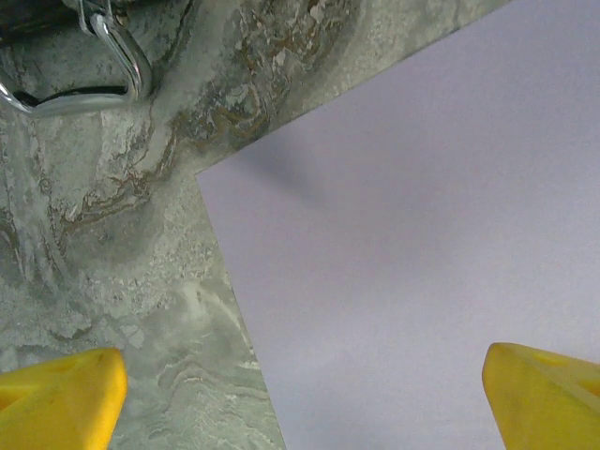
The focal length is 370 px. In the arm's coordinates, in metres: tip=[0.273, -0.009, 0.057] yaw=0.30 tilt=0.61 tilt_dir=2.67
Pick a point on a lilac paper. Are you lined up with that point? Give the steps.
Lilac paper: pixel (411, 227)
Going straight down, the gripper lands at: (359, 319)
Offset right in the image ≈ 0.019 m
Offset up in the image ≈ 0.034 m
Image right, in the arm's axes = (cos(yaw), sin(yaw)) = (cos(0.30), sin(0.30)) = (0.955, 0.296)
Image up, in the arm's axes = (-sin(yaw), cos(yaw)) = (-0.296, 0.955)
Move = offset right × image right + offset up × image up = 0.019 × (0.955, 0.296) + 0.034 × (-0.296, 0.955) = (0.008, 0.038) m
Target = tip + move = (0.273, -0.009) + (0.008, 0.038) = (0.281, 0.029) m
Distance to move = √(0.008² + 0.038²) = 0.039 m
Lined up (within 0.02 m)? 0.039 ≥ 0.02, so no
